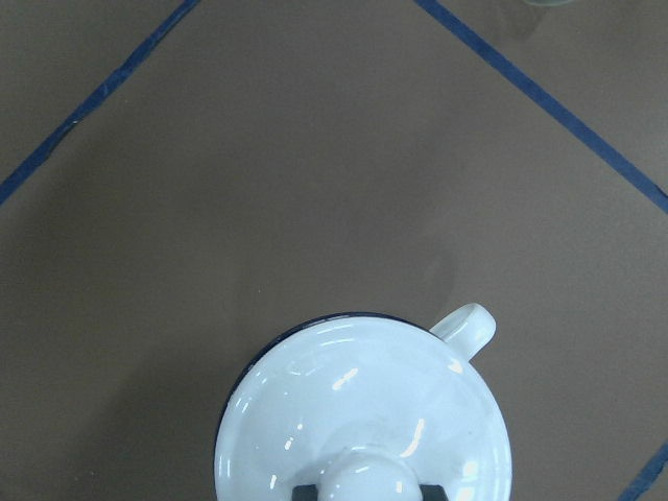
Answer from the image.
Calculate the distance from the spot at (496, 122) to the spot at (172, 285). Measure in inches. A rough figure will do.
9 inches
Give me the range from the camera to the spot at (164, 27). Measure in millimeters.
309 millimeters
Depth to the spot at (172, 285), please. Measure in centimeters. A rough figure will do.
29 centimeters
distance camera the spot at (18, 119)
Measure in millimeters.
306 millimeters
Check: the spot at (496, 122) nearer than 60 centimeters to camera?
yes
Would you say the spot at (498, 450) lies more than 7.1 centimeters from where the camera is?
yes
